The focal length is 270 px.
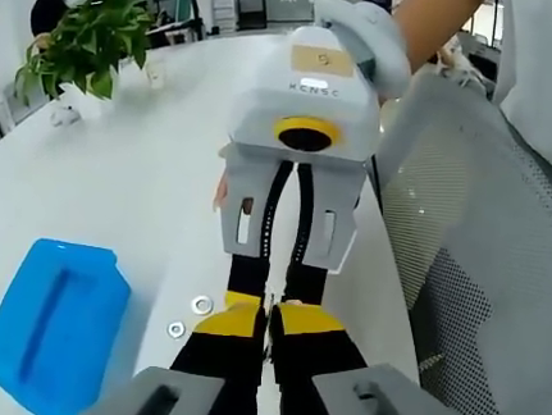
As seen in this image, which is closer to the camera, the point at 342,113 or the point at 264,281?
the point at 342,113

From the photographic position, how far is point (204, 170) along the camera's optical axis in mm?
378

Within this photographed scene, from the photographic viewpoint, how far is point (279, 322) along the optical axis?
0.100 m

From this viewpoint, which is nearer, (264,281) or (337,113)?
(337,113)

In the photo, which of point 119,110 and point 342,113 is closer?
point 342,113

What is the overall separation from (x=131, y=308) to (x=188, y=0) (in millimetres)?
1849

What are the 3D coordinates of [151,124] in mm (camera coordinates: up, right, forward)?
(172, -263, 511)

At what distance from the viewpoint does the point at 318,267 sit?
148mm

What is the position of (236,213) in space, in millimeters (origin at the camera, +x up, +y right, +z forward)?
(-3, -23, 155)

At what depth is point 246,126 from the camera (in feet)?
0.351

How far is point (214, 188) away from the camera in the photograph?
0.347m

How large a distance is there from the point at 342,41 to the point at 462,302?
247 millimetres

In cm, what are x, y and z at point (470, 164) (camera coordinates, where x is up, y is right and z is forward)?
(4.0, 20.7, 23.1)

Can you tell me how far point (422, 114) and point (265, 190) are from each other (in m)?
0.259

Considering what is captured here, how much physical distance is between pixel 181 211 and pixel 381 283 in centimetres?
23.9

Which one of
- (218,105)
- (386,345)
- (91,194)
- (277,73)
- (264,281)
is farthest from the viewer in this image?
(218,105)

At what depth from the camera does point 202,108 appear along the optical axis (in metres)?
0.556

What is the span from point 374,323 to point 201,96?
24.18 inches

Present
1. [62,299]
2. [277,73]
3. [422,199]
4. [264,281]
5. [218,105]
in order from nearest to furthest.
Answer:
1. [277,73]
2. [264,281]
3. [62,299]
4. [422,199]
5. [218,105]

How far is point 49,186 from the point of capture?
0.365 meters

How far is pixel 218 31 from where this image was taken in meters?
5.550

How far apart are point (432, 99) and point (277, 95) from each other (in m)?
0.281

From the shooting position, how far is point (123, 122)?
53.9cm
